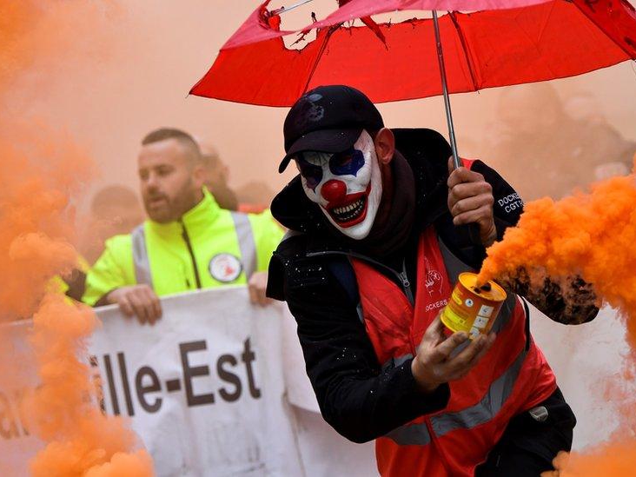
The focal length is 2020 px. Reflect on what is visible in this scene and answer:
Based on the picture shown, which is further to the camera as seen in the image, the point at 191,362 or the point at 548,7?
the point at 191,362

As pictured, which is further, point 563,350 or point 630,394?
point 563,350

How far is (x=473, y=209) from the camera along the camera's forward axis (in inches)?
200

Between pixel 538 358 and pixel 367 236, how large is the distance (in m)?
0.66

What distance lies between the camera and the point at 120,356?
9.88 meters

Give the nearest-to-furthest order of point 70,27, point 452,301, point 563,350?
point 452,301 → point 70,27 → point 563,350

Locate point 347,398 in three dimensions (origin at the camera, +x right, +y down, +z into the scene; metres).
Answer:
(0.07, 0.40, 5.02)

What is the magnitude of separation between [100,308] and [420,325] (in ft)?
15.9

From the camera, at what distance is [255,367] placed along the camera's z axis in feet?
32.5

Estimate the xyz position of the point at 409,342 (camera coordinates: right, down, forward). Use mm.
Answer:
(241, 274, 5302)

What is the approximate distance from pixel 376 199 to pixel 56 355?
4.86 ft

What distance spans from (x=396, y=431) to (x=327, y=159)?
780mm

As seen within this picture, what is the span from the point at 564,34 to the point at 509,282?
1.65 m

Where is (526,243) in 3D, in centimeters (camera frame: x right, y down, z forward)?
(50, 1, 485)

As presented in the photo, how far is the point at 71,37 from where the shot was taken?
7.08m

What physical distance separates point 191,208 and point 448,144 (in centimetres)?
497

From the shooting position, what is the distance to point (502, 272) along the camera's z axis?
4818 millimetres

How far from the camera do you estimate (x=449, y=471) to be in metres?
5.47

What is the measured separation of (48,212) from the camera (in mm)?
6624

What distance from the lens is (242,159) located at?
1142cm

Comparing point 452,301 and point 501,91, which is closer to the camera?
point 452,301

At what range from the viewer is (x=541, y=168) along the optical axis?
11.7 m

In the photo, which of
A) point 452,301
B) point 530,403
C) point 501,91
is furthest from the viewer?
point 501,91
